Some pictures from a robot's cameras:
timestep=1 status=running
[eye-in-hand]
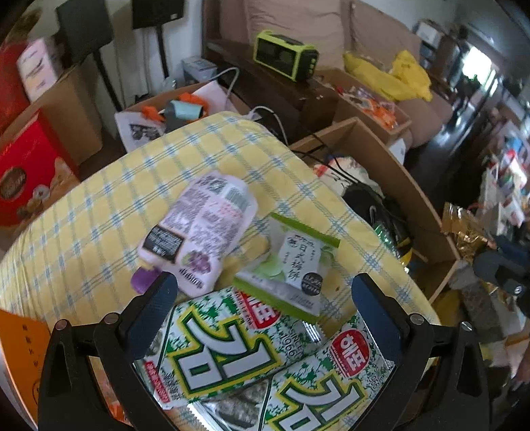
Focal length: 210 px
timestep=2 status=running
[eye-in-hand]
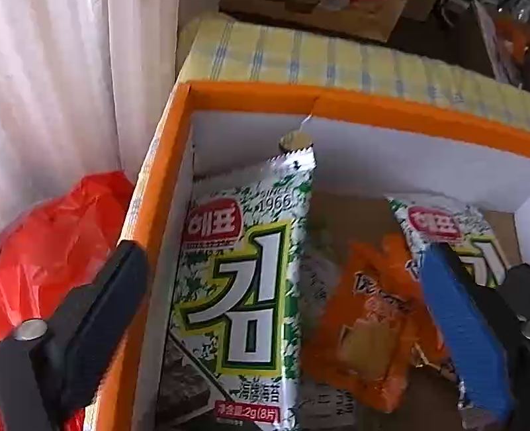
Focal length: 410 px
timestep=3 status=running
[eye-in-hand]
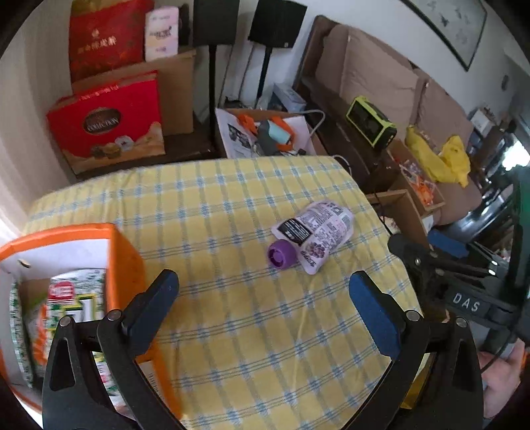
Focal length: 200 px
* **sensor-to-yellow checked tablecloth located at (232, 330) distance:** 17.3 cm
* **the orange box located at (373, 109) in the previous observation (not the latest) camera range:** 20.2 cm
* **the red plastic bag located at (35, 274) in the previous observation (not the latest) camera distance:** 29.3 cm
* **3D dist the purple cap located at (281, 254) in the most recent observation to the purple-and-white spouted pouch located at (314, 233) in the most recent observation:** 5.5 cm
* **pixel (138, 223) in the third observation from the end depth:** 17.1 cm
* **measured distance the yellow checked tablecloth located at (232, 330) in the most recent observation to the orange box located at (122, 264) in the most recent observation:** 11.8 cm
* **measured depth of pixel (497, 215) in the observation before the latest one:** 26.3 cm
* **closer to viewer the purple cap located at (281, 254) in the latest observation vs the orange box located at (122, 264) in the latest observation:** the orange box
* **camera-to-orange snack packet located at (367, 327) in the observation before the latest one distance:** 19.4 cm
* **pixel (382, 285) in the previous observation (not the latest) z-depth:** 20.7 cm
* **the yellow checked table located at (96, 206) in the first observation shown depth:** 17.4 cm
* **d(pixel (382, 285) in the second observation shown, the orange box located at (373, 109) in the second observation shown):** 9.3 cm
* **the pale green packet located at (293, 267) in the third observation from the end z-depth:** 13.9 cm
